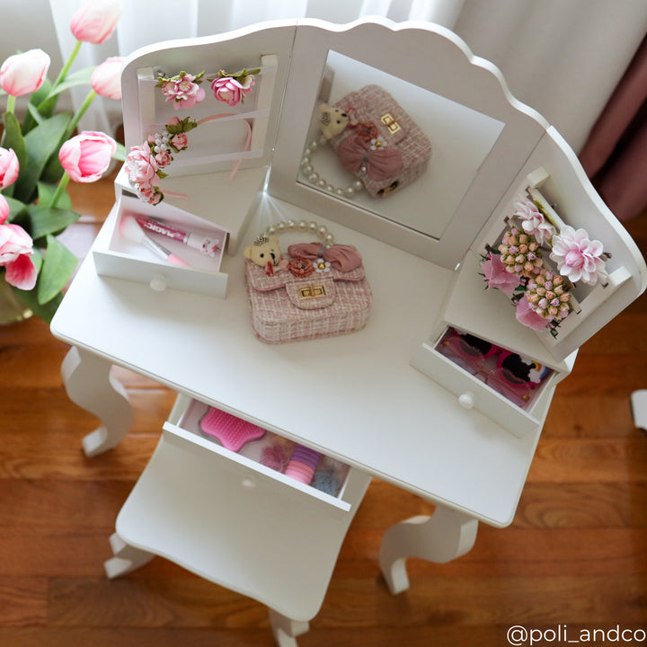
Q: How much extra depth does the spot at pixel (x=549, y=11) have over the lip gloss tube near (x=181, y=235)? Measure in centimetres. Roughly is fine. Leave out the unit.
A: 25
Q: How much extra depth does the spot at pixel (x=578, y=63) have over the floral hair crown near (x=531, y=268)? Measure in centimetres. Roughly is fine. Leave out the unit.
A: 45
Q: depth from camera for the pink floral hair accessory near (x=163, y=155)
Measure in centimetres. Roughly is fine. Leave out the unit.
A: 132
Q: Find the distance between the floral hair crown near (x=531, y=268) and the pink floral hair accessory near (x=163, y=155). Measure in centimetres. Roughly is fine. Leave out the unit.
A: 46
